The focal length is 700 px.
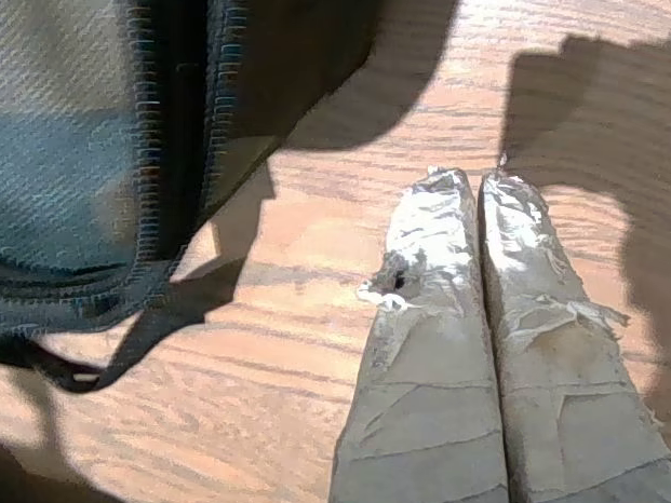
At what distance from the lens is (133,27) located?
135mm

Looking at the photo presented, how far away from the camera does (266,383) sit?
0.405 m

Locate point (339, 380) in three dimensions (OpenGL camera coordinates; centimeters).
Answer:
(0.4, -7.2, -39.1)

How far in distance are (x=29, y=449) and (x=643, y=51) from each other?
451 mm

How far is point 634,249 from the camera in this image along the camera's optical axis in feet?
1.007

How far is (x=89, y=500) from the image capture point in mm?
505

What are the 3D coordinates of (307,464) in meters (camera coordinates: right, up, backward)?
(-0.016, -0.130, -0.432)

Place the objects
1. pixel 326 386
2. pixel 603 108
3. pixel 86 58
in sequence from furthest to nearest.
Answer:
pixel 326 386, pixel 603 108, pixel 86 58

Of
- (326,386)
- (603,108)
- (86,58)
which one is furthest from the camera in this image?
(326,386)

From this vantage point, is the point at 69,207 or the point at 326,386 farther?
the point at 326,386

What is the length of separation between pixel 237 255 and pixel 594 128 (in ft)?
0.612

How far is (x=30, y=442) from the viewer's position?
0.488m

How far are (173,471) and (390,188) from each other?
0.844ft

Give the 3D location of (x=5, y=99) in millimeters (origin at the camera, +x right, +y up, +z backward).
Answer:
(-66, 31, -149)

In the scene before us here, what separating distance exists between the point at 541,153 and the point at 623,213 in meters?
0.047

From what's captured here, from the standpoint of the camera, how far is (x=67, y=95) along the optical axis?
14.5 cm

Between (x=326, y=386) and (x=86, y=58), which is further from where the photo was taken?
(x=326, y=386)

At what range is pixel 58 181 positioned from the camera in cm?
15.7

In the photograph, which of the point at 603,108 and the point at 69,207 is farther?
the point at 603,108

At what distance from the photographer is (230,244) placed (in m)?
0.364

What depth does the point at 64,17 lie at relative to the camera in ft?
0.446

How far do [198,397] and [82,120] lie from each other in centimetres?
30.1

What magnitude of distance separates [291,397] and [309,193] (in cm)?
13.2
